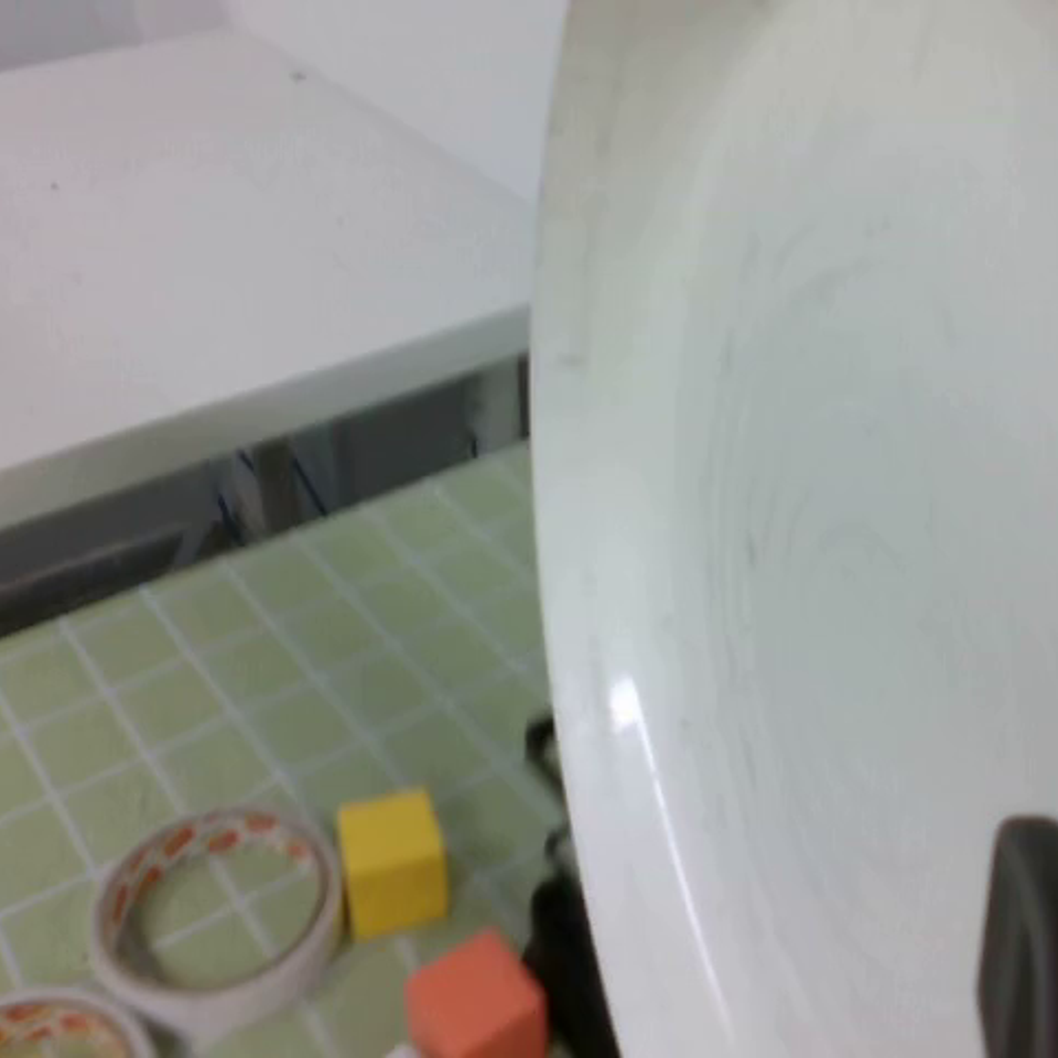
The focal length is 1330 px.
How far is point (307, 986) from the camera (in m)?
0.474
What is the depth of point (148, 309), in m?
0.848
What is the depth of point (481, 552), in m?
0.653
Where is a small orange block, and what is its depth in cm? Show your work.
Position in the image: (472, 1003)
Edges: (406, 994), (541, 994)
Apparent size = 541 − 406 = 135 px
Physical size ≈ 4.4 cm
Depth = focal length × physical size / apparent size = 1330 × 4.4 / 135 = 43.3 cm
